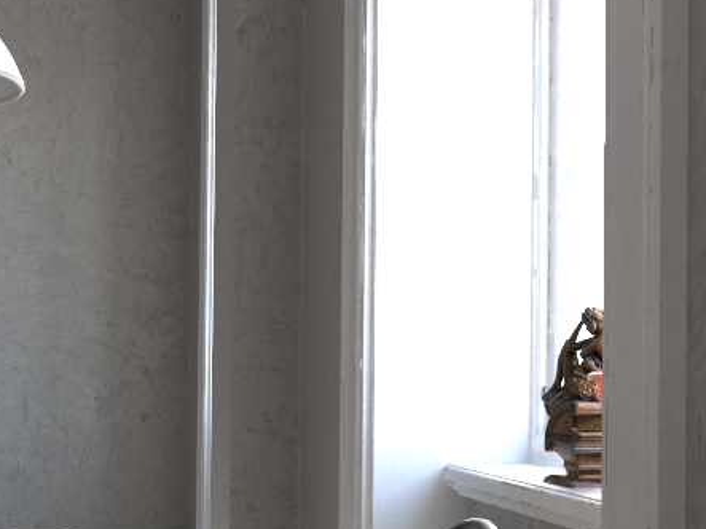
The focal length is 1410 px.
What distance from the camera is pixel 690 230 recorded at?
1605 millimetres

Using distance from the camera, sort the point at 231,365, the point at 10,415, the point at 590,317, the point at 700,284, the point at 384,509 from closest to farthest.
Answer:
the point at 700,284, the point at 590,317, the point at 384,509, the point at 231,365, the point at 10,415

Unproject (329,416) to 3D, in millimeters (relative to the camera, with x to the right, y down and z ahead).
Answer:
(-61, 390, 3601)

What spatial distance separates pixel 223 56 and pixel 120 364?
2.94 metres

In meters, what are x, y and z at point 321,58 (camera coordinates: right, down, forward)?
(-0.08, -0.55, 3.83)

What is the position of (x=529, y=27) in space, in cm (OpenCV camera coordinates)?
(41, -54, 325)

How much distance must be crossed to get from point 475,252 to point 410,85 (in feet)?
1.32

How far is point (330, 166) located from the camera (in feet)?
12.0

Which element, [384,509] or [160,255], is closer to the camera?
[384,509]

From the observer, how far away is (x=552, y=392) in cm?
264

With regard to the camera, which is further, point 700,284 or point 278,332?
point 278,332

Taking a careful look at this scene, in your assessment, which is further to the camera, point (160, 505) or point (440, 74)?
point (160, 505)

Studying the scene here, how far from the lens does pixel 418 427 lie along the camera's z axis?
3.13 meters

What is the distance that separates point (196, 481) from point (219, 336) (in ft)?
7.16

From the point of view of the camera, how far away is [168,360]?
6.95 meters

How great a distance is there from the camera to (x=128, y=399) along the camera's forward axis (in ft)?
22.6

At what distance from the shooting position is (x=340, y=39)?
3589 mm

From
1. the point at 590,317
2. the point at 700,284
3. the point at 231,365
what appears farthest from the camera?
the point at 231,365

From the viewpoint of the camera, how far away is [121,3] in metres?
7.03

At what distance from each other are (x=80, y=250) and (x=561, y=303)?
13.7ft

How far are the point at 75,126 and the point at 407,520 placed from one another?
168 inches

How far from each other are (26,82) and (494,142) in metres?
4.18

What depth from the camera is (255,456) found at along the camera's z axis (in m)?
3.96
